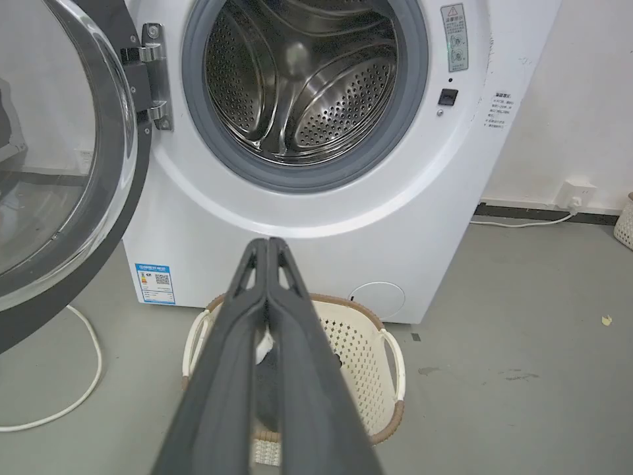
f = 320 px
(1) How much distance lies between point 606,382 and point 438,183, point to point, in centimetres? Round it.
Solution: 59 centimetres
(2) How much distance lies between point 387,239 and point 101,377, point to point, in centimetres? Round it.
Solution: 57 centimetres
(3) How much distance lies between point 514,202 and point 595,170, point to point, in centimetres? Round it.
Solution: 27 centimetres
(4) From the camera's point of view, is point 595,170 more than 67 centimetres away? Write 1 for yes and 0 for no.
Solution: 1
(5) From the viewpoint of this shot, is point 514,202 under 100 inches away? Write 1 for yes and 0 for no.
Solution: 1
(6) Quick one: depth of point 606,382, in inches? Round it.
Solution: 28 inches
